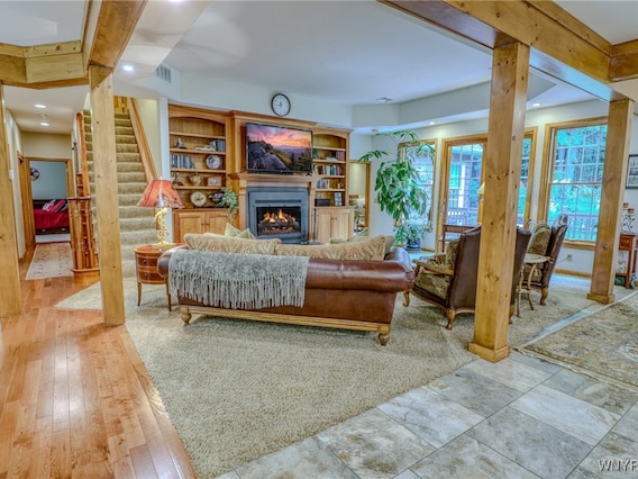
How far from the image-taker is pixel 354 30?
4.02 metres

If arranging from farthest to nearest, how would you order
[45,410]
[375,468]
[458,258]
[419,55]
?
[419,55]
[458,258]
[45,410]
[375,468]

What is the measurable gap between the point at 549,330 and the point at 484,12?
9.12 feet

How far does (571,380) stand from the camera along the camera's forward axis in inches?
102

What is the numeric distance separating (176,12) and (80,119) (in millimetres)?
5081

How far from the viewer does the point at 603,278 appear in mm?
4470

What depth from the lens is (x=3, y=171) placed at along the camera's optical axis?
11.3ft

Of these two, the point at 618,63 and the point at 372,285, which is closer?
the point at 372,285

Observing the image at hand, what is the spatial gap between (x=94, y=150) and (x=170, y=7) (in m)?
1.41

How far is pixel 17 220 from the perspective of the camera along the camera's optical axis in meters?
6.30

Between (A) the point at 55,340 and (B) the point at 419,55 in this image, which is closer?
(A) the point at 55,340

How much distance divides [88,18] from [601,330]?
16.6 feet

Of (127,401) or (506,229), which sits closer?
(127,401)

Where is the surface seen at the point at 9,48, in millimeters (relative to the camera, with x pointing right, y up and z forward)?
(-2872, 1766, 3356)

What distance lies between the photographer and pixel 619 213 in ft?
14.5

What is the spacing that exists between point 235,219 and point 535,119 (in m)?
5.28

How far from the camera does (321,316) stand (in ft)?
10.2

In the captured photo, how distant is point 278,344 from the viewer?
306 centimetres

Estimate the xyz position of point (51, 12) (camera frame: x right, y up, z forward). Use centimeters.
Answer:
(-222, 187, 300)

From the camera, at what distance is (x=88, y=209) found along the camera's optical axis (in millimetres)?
5289

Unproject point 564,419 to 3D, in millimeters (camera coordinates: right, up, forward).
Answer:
(1374, -1011, 2146)

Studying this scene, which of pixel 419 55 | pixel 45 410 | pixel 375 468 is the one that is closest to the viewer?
pixel 375 468

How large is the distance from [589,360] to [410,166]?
17.3ft
